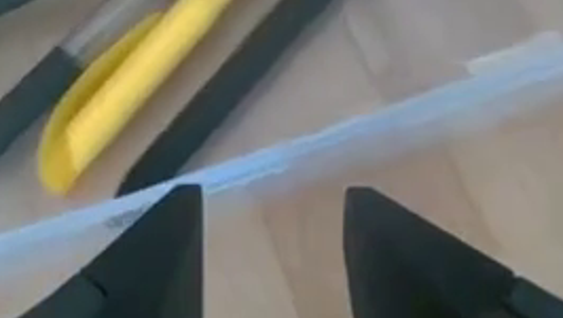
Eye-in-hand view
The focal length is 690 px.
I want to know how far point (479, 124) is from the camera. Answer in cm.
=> 17.4
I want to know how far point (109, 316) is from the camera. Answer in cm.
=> 6.7
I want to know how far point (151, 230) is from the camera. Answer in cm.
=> 9.1
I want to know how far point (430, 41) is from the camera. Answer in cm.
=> 18.2
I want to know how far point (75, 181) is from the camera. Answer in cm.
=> 17.8
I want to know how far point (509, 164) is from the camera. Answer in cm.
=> 17.1
